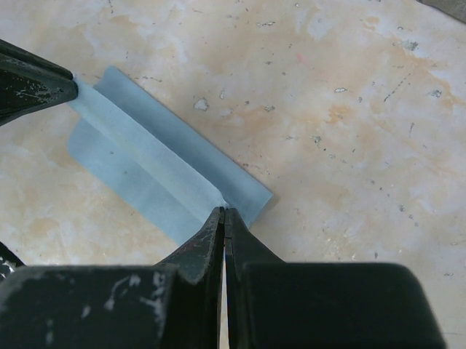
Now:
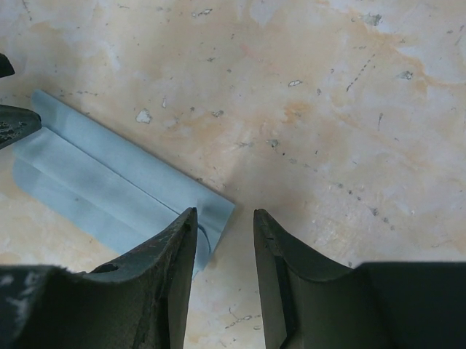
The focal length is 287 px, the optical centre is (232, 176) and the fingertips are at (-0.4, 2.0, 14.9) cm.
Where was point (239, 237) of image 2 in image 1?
[276, 221]
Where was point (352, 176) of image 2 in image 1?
[383, 174]
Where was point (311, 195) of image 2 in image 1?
[345, 188]
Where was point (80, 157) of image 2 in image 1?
[137, 134]
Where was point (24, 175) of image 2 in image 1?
[79, 147]
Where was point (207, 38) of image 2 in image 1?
[268, 44]
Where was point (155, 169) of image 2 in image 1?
[205, 152]
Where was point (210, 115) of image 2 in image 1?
[262, 109]
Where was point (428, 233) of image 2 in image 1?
[448, 231]
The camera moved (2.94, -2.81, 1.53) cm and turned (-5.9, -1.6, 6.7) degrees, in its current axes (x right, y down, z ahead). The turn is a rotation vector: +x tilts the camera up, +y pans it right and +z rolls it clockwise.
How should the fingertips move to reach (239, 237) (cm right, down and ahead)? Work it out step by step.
Match in image 1: (276, 221)
Lens distortion: small
With the camera's turn undone = (276, 221) rotated by (5.9, 1.6, -6.7) degrees = (287, 185)
Parallax in y = 185 - 237 = -52 px
Pixels from centre = 185 - 176 = 9 px
Depth = (focal length * move down - pixels from centre * move ahead) / parallax = (287 * (-2.81) - 9 * 1.53) / (-52) = (-806.47 - 13.77) / (-52) = -820.24 / (-52) = 15.8 cm
Right of the camera = (x - centre x) * depth / focal length = (239 - 232) * 15.8 / 287 = 0.4 cm
Down from the camera = (y - centre y) * depth / focal length = (237 - 176) * 15.8 / 287 = 3.4 cm
From the fingertips = (right, down, depth) - fingertips = (0.4, 3.4, 15.8) - (-0.4, 2.0, 14.9) = (0.8, 1.4, 0.9) cm
Between the fingers? maybe
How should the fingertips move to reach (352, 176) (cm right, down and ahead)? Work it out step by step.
Match in image 1: (383, 174)
Lens distortion: small
With the camera's turn undone = (383, 174) rotated by (5.9, 1.6, -6.7) degrees = (392, 126)
Parallax in y = 126 - 176 = -50 px
Pixels from centre = 126 - 176 = -50 px
Depth = (focal length * move down - pixels from centre * move ahead) / parallax = (287 * (-2.81) - (-50) * 1.53) / (-50) = (-806.47 - (-76.5)) / (-50) = -729.97 / (-50) = 14.6 cm
Right of the camera = (x - centre x) * depth / focal length = (352 - 232) * 14.6 / 287 = 6.1 cm
Down from the camera = (y - centre y) * depth / focal length = (176 - 176) * 14.6 / 287 = 0.0 cm
From the fingertips = (right, down, depth) - fingertips = (6.1, 0.0, 14.6) - (-0.4, 2.0, 14.9) = (6.5, -2.0, -0.3) cm
Between the fingers? no
